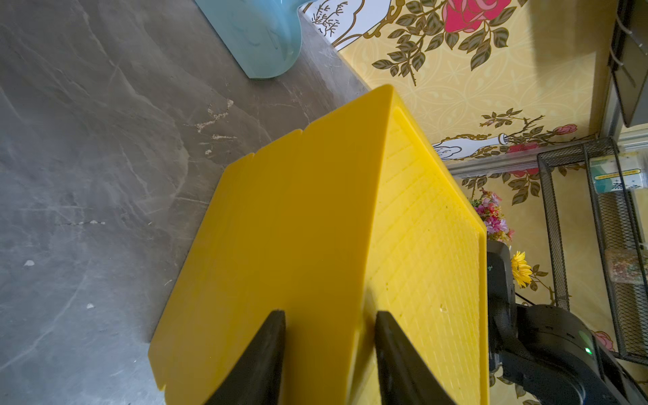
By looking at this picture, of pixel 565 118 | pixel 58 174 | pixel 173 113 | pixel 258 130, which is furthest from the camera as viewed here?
pixel 565 118

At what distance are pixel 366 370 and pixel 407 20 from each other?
18.85 inches

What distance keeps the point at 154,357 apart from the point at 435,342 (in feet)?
0.725

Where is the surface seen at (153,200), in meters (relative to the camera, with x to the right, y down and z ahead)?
(-0.167, 0.004, 0.220)

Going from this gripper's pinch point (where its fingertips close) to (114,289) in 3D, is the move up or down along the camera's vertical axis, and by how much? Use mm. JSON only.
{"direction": "down", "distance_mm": 24}

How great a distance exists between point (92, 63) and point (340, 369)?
0.960ft

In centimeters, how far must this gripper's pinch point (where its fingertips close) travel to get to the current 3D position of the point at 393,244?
4.6

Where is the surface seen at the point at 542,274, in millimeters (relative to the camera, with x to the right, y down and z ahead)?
(563, 189, 586)

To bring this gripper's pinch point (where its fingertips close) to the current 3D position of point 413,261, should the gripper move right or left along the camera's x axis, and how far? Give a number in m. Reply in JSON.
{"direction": "right", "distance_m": 0.048}

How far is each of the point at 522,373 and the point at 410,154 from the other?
9.32 inches

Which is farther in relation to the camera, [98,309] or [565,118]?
[565,118]

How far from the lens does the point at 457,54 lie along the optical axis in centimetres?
42.7

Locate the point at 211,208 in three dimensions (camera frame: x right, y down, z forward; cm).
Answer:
(-12.5, 1.1, 24.7)

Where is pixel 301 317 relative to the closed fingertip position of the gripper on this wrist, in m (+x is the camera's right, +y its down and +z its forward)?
(-0.011, 0.000, 0.006)

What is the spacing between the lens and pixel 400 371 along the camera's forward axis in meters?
0.065

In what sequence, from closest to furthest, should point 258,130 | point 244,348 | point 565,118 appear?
1. point 244,348
2. point 258,130
3. point 565,118

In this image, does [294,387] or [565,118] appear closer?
[294,387]

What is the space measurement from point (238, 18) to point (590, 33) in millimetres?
544

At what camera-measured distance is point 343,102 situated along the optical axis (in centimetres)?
43.9

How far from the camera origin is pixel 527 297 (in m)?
0.595

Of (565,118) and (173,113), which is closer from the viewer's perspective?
(173,113)

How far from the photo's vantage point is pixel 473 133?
0.617m

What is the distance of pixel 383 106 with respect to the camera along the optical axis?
0.119m

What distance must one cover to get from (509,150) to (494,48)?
363mm

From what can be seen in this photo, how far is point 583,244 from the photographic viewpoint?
1.829 feet

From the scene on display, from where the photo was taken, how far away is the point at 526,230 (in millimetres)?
628

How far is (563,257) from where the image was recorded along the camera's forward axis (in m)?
0.570
